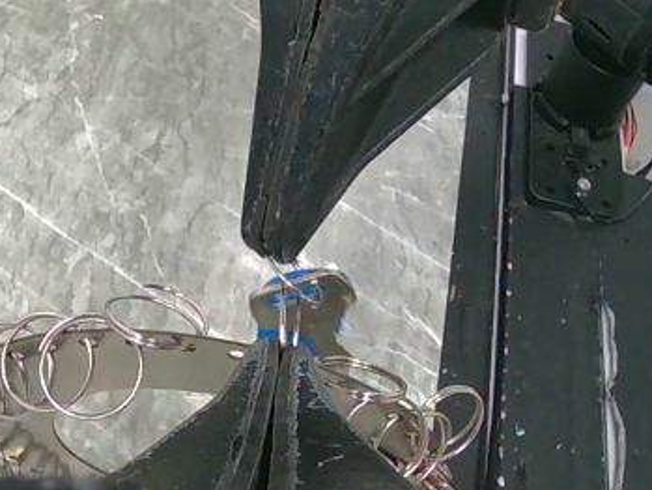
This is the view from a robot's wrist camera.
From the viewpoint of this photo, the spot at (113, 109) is 19 inches away.
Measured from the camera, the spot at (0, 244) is 16 inches away.
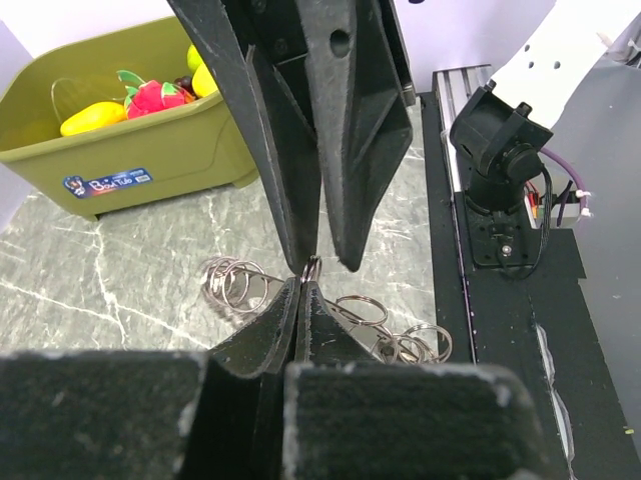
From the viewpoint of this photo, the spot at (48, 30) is 26 inches away.
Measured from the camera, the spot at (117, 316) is 20 inches away.
